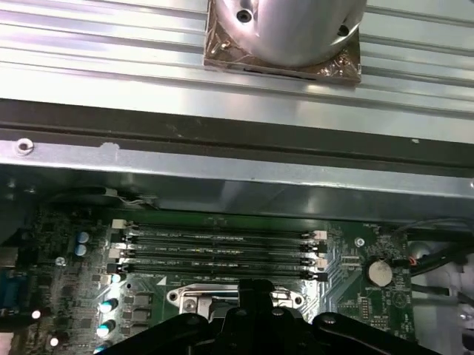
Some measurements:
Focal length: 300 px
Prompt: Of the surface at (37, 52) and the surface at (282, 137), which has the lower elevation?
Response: The surface at (37, 52).

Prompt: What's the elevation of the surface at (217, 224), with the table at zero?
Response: Approx. 0.024m.

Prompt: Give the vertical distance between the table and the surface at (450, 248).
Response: Approx. 0.015m.

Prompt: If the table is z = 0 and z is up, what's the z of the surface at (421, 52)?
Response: Approx. 0.000m.

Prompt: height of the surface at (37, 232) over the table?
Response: Approx. 0.022m.

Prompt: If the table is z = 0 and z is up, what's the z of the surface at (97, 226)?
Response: Approx. 0.022m.

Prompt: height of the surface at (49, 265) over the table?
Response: Approx. 0.022m.

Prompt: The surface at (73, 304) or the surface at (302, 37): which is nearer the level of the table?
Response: The surface at (73, 304).

